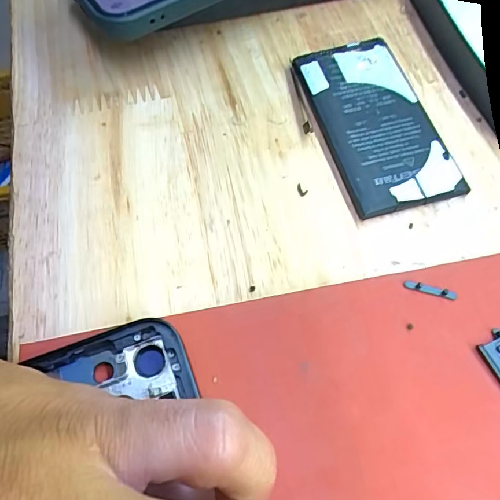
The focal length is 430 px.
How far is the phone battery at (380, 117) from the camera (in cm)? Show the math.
Opposite edges: (343, 46), (416, 206)
Real size ≈ 7.3 cm
Size in the image = sqrt((416 - 343)^2 + (206 - 46)^2) = 176 px
Depth = focal length * real size / size in the image = 430 * 7.3 / 176 = 17.8 cm
